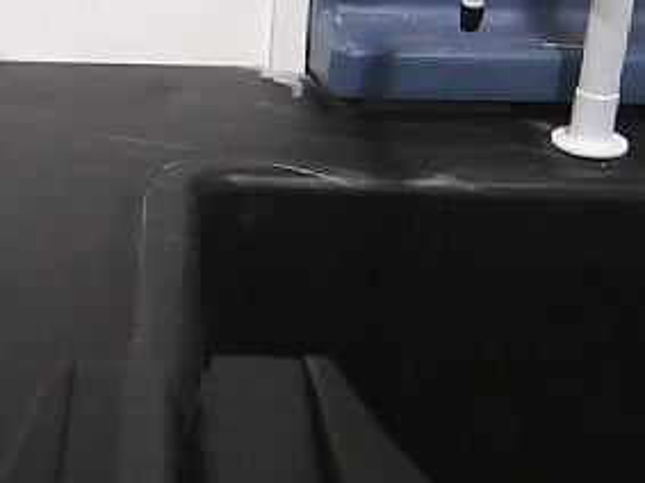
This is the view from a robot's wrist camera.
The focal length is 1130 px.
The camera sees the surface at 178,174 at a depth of 64 centimetres.
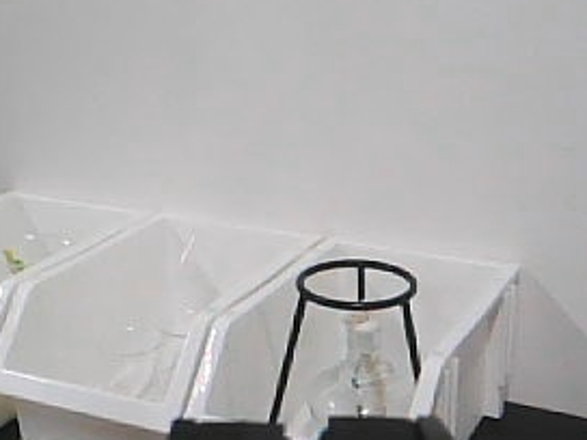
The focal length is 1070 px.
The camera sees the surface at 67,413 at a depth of 72 centimetres.
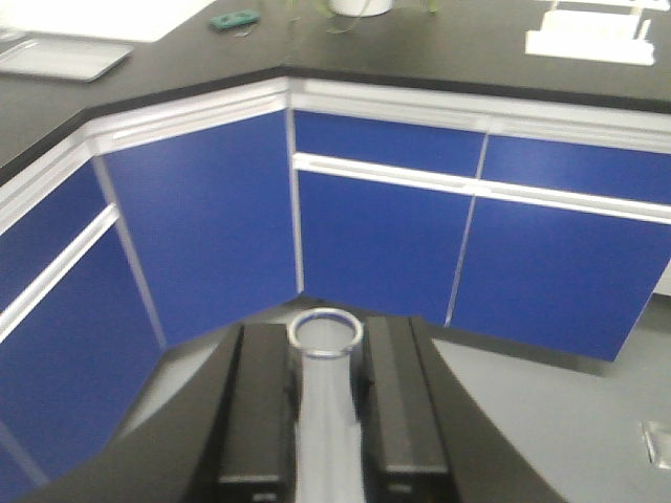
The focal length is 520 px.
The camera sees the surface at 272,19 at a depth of 114 centimetres.
